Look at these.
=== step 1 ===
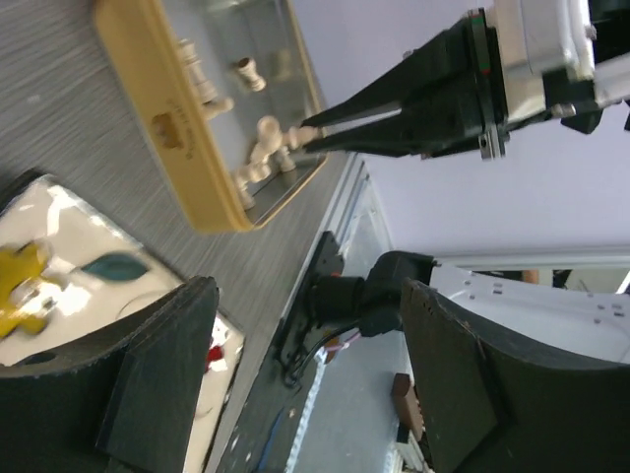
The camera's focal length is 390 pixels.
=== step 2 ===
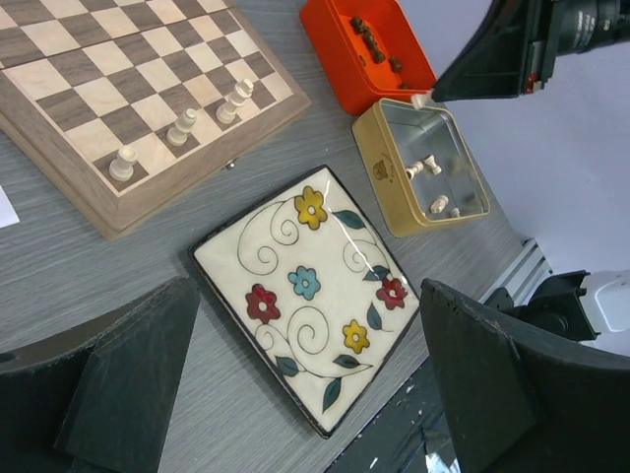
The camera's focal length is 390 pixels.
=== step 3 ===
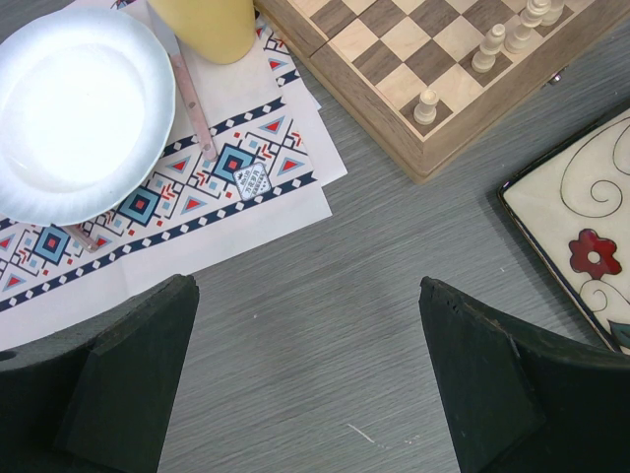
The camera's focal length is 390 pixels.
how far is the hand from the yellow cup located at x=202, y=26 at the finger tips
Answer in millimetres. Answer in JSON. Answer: {"answer_mm": 257}
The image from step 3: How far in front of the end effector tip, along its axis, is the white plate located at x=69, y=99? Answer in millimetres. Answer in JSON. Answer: {"answer_mm": 262}
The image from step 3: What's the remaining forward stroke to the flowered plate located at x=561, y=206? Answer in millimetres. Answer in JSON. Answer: {"answer_mm": 121}
